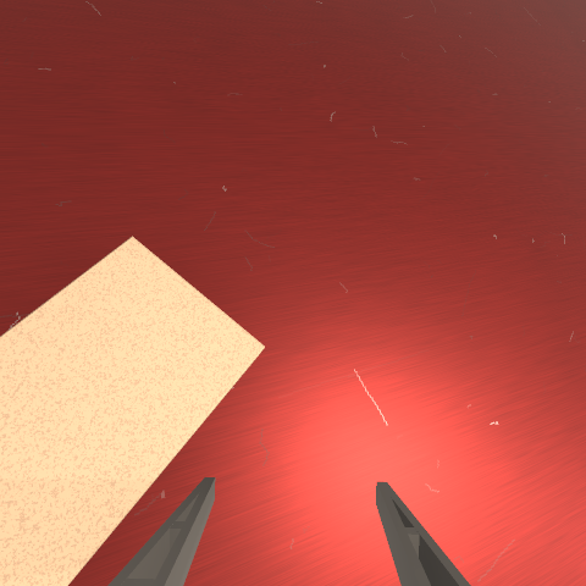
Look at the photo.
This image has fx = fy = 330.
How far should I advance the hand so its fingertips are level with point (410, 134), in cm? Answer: ~13.3 centimeters
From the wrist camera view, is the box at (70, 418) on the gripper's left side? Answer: yes
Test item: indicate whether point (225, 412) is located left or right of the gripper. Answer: left
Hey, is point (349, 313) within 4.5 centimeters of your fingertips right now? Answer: no
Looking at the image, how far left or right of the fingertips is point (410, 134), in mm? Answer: right 88 millimeters
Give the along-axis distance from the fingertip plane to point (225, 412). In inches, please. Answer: ~0.8 inches
